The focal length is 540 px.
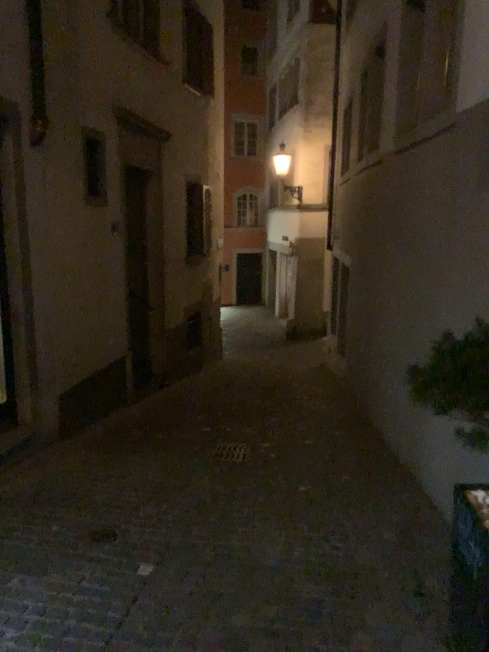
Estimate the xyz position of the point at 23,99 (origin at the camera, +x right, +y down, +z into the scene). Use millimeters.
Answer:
(-1770, -1762, 4305)

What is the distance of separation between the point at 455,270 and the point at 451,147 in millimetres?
859

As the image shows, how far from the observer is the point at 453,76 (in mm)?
3619

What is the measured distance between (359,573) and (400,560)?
12.2 inches

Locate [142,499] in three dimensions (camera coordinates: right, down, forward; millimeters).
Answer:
(-746, 1335, 3969)

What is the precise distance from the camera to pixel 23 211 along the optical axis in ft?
14.7

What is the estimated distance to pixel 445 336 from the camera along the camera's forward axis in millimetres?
2100

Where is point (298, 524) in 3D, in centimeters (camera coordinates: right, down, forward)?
(37, 140, 365)

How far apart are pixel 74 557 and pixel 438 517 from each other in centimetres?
241

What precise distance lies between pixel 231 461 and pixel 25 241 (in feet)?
8.63

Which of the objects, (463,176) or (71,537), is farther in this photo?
(463,176)

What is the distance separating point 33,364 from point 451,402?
3.89m

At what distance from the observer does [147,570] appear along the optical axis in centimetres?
303

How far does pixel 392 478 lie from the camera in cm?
455

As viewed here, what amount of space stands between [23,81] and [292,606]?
421cm

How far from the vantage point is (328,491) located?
4.23 metres

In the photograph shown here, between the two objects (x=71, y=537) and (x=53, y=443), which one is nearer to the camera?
(x=71, y=537)

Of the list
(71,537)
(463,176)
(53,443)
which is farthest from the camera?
(53,443)

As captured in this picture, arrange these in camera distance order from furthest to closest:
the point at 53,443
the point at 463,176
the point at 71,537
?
the point at 53,443, the point at 463,176, the point at 71,537

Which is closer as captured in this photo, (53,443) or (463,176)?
(463,176)

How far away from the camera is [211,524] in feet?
11.9

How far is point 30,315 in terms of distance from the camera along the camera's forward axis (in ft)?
15.4

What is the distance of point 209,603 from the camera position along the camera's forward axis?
108 inches
